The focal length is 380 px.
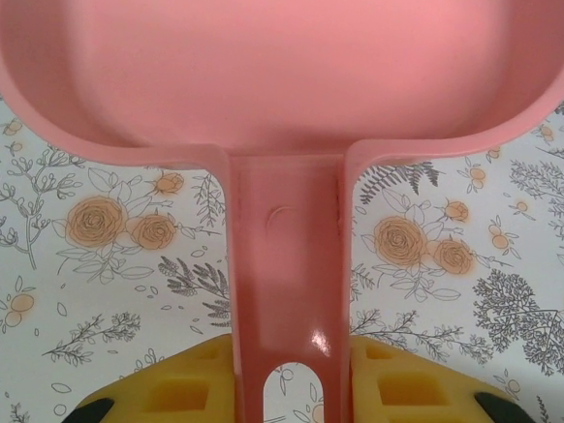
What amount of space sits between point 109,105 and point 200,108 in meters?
0.027

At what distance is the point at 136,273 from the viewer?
248 millimetres

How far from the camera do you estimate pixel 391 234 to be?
0.912 ft

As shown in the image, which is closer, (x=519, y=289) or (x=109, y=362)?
(x=109, y=362)

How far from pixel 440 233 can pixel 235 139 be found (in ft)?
0.722

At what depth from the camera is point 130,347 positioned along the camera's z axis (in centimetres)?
22.7

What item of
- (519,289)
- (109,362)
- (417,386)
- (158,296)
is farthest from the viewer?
(519,289)

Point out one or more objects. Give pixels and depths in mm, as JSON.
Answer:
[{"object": "table", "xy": [99, 274], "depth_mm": 245}, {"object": "pink dustpan", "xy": [264, 70], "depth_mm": 112}]

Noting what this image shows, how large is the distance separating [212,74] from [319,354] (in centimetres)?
8.4

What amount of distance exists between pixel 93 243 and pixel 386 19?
0.227 m

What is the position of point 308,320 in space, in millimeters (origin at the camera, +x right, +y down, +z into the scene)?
(5, 22, 77)

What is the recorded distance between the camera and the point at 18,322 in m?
0.227

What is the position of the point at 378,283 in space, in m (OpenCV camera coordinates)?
(0.067, 0.050, 0.260)

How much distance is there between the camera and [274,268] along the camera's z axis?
3.01 inches

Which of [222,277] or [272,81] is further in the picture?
[222,277]

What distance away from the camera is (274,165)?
0.076m

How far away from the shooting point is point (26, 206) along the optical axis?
0.262m

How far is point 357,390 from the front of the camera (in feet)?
0.232
